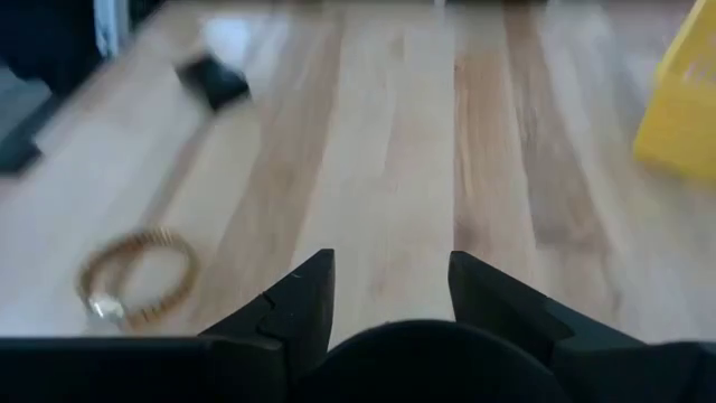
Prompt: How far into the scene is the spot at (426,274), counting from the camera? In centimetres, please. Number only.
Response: 18.9

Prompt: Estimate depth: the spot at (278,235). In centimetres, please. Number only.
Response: 21.2

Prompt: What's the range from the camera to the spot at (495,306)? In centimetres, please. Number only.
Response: 7.7

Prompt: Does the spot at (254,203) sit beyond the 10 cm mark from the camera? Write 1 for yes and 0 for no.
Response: 1

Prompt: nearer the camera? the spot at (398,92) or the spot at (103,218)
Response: spot at (103,218)

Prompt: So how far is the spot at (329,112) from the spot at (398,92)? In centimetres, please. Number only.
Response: 5.6

